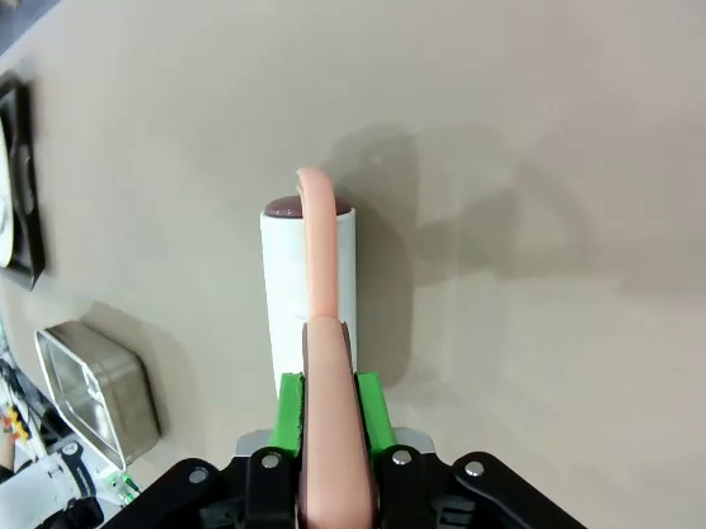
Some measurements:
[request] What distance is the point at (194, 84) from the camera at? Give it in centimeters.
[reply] 26.9 cm.
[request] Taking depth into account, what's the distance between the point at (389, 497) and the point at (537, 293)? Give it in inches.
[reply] 5.0 in.
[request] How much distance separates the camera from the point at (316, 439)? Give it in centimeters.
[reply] 11.0 cm.
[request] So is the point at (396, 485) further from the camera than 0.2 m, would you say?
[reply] No.
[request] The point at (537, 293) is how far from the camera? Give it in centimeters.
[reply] 18.8 cm.
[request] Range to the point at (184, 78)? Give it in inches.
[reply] 10.8 in.
